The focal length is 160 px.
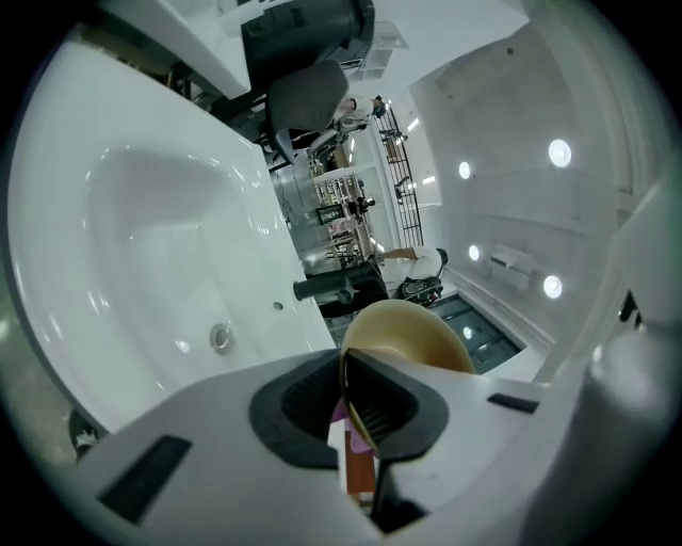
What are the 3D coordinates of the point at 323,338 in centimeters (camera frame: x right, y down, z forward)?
(-5.0, 18.3, 40.6)

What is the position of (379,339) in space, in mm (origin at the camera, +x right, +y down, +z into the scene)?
(33, 61, 131)

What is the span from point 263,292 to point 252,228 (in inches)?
4.39

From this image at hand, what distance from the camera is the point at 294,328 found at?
0.304 metres

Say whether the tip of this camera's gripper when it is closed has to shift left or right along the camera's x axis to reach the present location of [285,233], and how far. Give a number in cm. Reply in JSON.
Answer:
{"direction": "left", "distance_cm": 13.6}

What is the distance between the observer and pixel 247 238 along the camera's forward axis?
0.236 metres

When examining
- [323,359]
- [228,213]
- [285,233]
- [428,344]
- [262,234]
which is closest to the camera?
[323,359]

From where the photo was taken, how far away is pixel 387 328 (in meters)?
0.132

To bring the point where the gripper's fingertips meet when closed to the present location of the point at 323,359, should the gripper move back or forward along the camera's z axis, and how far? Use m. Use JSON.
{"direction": "back", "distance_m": 0.022}

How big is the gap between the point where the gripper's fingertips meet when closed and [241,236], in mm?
233

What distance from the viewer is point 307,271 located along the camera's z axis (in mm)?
1990

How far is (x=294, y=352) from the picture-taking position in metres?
0.294

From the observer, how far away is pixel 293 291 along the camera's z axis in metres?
0.327

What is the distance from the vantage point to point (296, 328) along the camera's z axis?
1.009 feet

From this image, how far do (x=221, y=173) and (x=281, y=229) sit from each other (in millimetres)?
172

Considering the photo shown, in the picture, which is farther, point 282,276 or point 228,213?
point 282,276

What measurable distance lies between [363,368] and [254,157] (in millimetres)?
383

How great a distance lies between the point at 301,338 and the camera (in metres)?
0.311

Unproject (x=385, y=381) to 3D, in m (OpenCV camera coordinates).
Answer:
(0.021, 0.055, 0.068)

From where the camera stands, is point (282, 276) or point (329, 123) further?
point (329, 123)

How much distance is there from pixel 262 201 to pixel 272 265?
12.8cm

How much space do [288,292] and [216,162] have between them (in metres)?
0.251

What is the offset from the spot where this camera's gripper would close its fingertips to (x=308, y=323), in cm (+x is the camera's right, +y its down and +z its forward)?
(-8.5, 7.0, 24.4)

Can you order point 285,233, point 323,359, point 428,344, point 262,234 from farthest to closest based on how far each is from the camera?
point 285,233 → point 262,234 → point 428,344 → point 323,359

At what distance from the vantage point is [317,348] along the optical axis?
0.355m

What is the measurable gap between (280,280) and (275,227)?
0.367 ft

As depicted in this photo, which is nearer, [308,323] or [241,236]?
[241,236]
